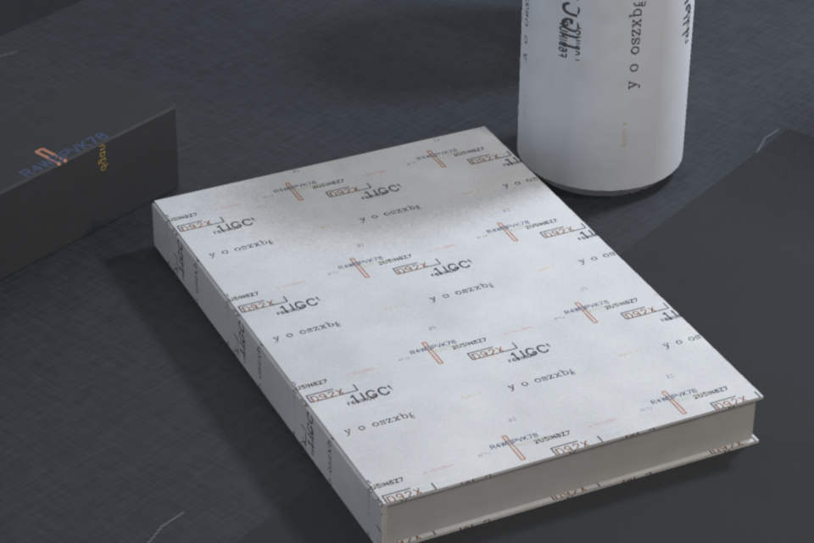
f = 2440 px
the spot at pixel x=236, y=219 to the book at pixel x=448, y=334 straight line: 11 cm
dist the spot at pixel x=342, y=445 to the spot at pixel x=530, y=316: 10 cm
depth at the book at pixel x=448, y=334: 85 cm
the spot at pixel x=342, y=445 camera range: 79 cm
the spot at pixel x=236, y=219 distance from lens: 91 cm
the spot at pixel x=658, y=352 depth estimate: 84 cm
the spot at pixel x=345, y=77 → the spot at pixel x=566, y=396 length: 28 cm
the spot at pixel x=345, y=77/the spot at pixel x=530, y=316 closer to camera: the spot at pixel x=530, y=316
